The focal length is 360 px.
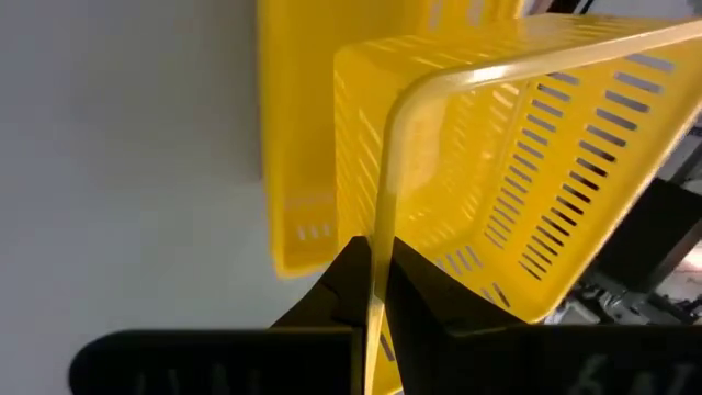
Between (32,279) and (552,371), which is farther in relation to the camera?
(32,279)

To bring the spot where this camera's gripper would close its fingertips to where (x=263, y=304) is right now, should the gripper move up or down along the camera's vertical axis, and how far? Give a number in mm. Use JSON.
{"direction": "down", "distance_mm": 66}

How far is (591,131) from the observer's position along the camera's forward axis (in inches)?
6.63

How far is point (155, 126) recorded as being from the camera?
0.178 meters

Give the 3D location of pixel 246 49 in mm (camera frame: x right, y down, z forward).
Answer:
(-52, -74, 180)

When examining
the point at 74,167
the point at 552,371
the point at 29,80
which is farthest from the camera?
the point at 74,167

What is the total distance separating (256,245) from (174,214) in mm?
59

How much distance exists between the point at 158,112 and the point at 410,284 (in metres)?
0.159

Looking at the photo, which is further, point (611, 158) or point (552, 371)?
point (611, 158)

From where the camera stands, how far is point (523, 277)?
0.682ft

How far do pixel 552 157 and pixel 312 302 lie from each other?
168mm

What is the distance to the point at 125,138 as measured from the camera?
175 mm

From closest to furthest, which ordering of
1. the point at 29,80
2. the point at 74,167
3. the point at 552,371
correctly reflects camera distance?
the point at 552,371
the point at 29,80
the point at 74,167

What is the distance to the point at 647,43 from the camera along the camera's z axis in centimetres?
9.6

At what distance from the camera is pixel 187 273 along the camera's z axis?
0.234 m

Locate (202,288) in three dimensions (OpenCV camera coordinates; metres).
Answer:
(-0.101, 0.063, 0.246)

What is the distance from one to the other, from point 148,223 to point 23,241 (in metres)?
0.055

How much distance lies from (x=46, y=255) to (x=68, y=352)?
3.17 inches

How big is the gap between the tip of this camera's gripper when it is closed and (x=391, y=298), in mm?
22

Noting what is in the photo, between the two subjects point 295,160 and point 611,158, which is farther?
point 295,160

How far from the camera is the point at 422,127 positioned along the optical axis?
0.613 ft

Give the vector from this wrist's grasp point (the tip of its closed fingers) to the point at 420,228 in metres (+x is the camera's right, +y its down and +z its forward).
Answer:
(0.032, 0.001, 0.107)

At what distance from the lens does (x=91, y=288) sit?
0.208 meters

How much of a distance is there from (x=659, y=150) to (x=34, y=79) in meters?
0.264

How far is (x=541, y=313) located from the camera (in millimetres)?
199

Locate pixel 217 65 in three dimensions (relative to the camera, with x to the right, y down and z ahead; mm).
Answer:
(-65, -65, 177)

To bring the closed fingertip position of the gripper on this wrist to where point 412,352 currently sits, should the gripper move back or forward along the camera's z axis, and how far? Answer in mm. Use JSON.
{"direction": "back", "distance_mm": 36}
